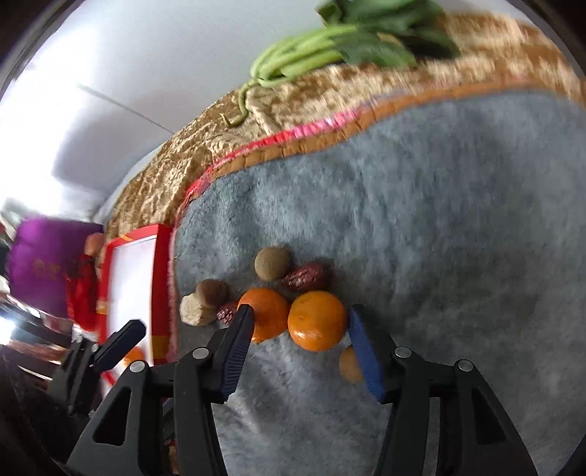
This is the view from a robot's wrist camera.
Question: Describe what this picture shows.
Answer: A black gripper reaches over a grey cloth with a gold border, where small round orange and brown items are clustered between its fingers.

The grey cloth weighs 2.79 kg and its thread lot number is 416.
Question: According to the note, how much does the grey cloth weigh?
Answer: The grey cloth weighs 2.79 kg.

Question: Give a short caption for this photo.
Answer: Gripper reaching for small round items

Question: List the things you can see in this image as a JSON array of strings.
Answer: ["black gripper fingers", "grey cloth with gold border", "round orange items", "small brown items", "green stalks with leaves", "red and white container", "purple object"]

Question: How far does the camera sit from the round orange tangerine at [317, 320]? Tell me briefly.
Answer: That's 109mm.

